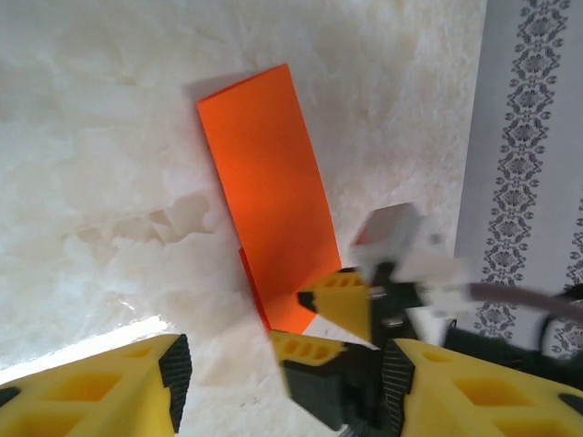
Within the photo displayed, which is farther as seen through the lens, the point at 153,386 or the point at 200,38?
the point at 200,38

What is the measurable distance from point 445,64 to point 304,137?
0.334 m

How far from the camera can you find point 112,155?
17.3 centimetres

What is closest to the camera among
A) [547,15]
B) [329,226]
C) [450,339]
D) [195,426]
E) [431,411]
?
[431,411]

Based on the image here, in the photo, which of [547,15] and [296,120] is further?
[547,15]

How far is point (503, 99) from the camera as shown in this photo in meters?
0.675

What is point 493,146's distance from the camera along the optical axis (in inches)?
27.26

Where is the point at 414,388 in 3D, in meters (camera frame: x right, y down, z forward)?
(0.025, 0.035, 0.074)

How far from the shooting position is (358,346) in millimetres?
201

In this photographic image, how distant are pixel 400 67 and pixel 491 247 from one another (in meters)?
0.475

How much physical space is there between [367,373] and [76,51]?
0.203 meters

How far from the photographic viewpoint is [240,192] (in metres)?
0.240

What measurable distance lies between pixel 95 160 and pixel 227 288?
0.389ft

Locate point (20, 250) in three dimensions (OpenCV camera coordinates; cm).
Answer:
(-11.4, 1.4, 14.9)

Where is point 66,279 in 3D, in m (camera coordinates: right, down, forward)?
(-0.104, 0.028, 0.165)

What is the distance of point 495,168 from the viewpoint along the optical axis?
0.694 m

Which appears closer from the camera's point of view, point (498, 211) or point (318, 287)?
point (318, 287)

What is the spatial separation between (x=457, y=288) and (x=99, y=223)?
16.8cm

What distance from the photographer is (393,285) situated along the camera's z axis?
161 millimetres

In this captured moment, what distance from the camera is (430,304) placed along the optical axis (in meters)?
0.160

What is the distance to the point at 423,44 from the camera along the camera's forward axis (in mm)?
434

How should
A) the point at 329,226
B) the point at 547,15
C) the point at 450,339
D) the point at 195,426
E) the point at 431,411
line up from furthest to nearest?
the point at 547,15 > the point at 329,226 > the point at 195,426 > the point at 450,339 > the point at 431,411
